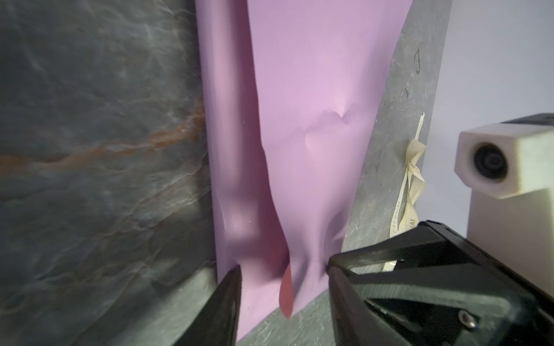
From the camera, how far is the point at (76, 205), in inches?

2.5 in

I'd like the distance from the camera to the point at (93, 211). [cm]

6.8 cm

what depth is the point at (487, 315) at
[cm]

9.3 cm

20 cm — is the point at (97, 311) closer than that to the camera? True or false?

True

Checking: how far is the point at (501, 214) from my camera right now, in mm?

115 mm

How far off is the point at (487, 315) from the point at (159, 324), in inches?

6.1 in

